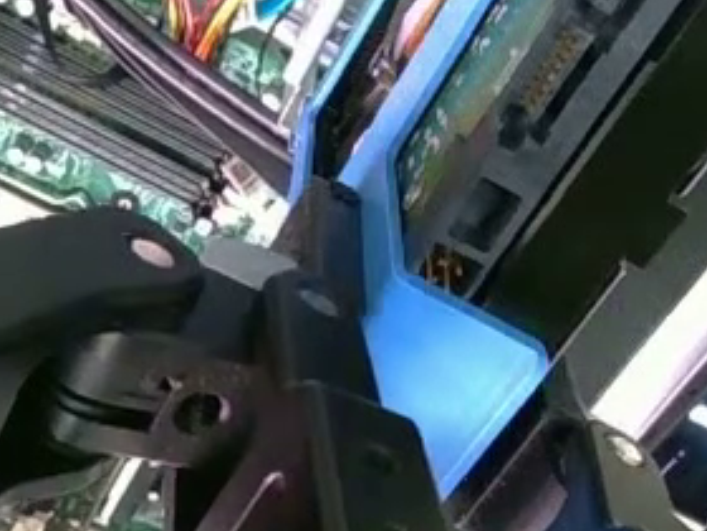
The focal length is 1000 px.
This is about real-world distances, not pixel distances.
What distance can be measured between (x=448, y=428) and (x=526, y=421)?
0.035 ft

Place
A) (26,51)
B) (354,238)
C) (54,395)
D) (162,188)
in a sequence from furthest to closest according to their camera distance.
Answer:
1. (162,188)
2. (26,51)
3. (354,238)
4. (54,395)

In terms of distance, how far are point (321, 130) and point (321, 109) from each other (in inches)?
0.41

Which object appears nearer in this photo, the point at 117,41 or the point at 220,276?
the point at 220,276

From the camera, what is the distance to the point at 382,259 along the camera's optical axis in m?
0.135

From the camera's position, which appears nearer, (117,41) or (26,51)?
(117,41)

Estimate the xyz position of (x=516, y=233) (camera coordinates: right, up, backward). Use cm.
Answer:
(2.2, 0.4, -13.5)

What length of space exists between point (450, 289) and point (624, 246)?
24 mm

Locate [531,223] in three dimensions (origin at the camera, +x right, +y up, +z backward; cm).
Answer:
(2.4, 0.5, -13.4)

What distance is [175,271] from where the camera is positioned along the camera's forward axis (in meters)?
0.109

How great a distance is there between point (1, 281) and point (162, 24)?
0.228 metres

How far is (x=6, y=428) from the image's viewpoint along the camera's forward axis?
3.89 inches

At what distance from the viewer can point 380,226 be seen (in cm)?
14.3

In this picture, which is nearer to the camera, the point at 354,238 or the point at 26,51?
the point at 354,238

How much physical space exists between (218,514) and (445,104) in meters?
0.076

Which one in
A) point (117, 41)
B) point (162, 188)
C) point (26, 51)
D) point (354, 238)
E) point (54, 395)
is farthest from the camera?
point (162, 188)

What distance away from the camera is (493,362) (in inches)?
5.10

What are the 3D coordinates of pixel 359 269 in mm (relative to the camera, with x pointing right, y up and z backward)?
(1, -1, -138)

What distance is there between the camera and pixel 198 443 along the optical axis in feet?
0.350

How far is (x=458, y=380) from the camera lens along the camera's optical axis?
0.131 meters

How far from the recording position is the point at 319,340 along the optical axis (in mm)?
112

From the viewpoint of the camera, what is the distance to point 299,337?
0.363 ft
